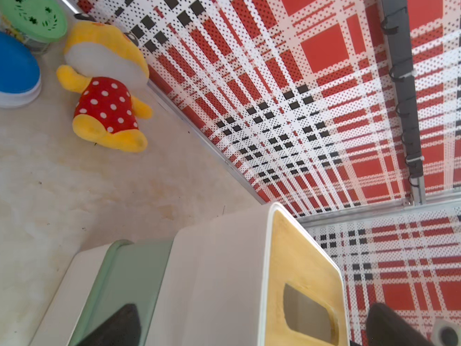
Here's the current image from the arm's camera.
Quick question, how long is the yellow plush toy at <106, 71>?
Around 17.4 centimetres

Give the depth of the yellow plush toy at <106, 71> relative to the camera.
Around 35.9 centimetres

